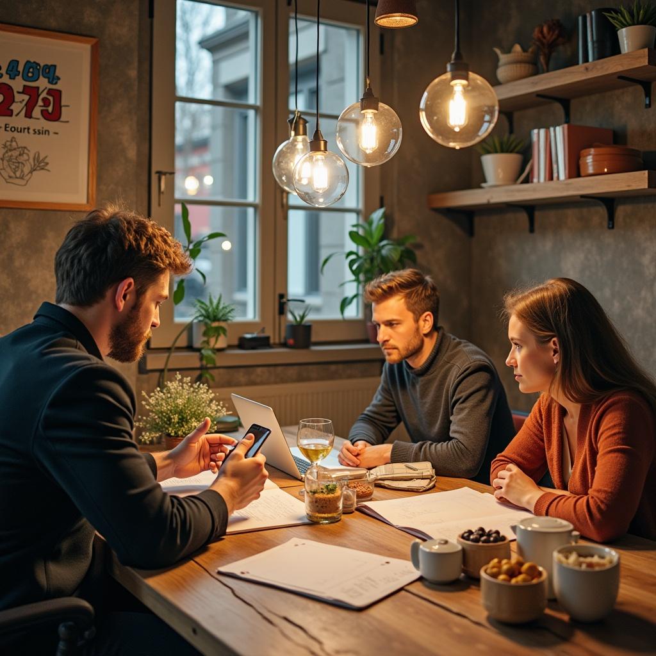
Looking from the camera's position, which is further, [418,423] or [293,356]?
[293,356]

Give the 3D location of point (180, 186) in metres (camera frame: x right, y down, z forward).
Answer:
(-0.73, -0.70, 3.80)

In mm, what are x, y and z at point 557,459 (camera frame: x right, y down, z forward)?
(577, 329, 1944)

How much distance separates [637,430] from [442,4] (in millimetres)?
3439

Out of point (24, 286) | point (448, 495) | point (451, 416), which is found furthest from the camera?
point (24, 286)

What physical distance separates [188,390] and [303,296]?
178 centimetres

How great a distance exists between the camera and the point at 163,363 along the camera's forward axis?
359 cm

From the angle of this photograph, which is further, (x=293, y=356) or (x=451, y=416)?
(x=293, y=356)

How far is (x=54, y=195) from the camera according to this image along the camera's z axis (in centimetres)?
322

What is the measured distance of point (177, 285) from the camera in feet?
11.6

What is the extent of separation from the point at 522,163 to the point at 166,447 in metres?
2.61

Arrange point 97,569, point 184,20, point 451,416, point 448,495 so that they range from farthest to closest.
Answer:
point 184,20
point 451,416
point 448,495
point 97,569

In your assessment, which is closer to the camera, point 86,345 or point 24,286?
point 86,345

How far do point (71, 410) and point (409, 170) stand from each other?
10.7 feet

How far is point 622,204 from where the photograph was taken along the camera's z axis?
3693 millimetres

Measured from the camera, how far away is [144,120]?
363 centimetres

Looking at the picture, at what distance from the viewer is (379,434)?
9.14 ft

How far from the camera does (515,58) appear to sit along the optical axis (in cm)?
393

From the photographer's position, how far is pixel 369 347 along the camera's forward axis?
4.18m

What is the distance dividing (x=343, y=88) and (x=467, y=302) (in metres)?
1.43

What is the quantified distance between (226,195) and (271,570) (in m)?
2.83

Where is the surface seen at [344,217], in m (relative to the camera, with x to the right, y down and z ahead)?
(0.09, -0.62, 4.37)

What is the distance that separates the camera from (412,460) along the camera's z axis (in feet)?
7.43
